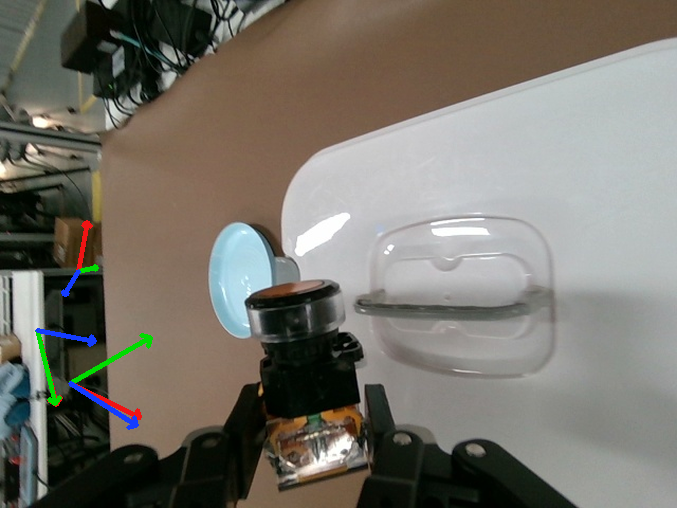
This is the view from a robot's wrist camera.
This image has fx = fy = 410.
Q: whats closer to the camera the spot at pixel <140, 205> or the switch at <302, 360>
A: switch at <302, 360>
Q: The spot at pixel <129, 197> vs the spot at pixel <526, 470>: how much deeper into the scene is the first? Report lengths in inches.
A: 36.6
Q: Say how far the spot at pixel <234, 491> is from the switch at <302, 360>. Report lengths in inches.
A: 1.6
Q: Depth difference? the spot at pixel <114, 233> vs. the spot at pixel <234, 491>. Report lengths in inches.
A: 39.2
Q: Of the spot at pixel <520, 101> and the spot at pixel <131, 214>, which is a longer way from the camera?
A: spot at pixel <131, 214>
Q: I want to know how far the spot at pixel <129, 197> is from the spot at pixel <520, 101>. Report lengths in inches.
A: 40.5
